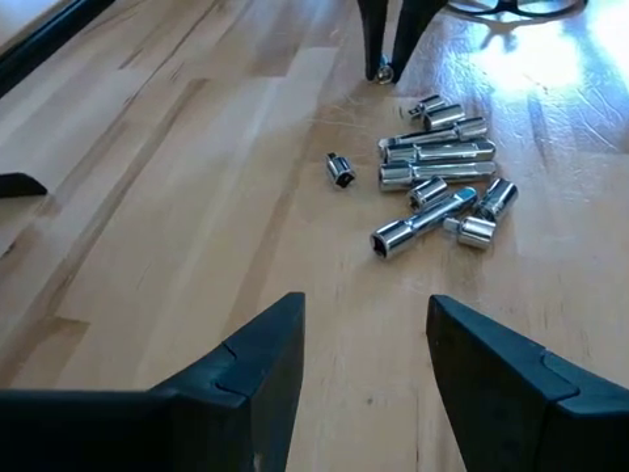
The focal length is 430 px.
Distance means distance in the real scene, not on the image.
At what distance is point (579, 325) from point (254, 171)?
0.212 m

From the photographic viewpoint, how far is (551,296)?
209 millimetres

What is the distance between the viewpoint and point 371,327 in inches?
8.25

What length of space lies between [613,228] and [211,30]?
41.5 centimetres

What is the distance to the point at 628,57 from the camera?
1.104ft

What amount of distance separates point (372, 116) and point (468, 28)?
6.38 inches

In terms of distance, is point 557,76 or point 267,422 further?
point 557,76

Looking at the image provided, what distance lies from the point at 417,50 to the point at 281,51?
12.7 centimetres

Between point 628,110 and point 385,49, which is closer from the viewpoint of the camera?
point 628,110

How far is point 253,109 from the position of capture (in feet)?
1.138

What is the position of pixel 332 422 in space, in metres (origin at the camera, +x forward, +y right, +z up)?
(0.182, 0.008, -0.081)

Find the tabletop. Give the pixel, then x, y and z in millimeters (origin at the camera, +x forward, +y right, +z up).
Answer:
(325, 112), at (333, 9, 97)

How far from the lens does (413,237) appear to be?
0.765ft

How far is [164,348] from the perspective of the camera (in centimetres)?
21.4

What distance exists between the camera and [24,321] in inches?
9.22

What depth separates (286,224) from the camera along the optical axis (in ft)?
0.853

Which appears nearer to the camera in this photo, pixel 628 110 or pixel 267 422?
pixel 267 422

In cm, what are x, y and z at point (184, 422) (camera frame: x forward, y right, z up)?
(3.9, -1.2, -1.7)
